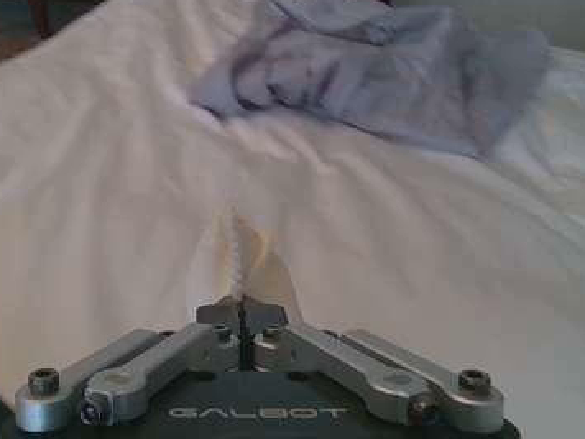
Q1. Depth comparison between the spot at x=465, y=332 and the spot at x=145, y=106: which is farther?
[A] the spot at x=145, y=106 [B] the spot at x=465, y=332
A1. A

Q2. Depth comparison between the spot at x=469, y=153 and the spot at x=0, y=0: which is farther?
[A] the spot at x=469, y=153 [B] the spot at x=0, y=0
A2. B

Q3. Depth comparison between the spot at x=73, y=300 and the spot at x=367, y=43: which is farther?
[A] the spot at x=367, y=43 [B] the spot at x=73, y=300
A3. A

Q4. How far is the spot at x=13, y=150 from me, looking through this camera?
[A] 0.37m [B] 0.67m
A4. B

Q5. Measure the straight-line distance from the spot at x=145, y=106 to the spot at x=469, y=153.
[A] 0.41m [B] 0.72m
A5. A

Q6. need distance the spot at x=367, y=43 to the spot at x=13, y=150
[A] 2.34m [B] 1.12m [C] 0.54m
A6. C

